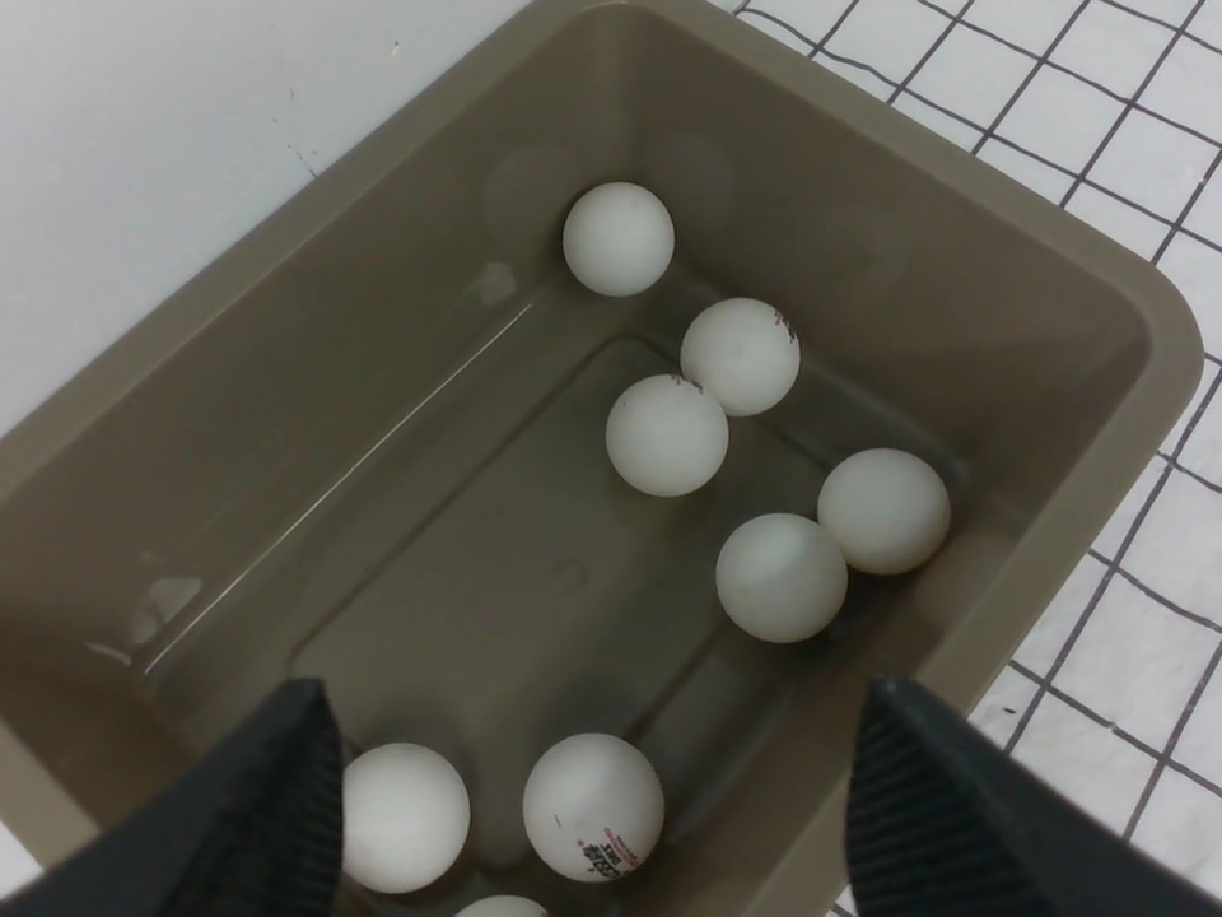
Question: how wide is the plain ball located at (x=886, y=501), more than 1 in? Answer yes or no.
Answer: yes

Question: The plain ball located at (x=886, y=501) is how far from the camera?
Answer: It's about 36.8 cm away.

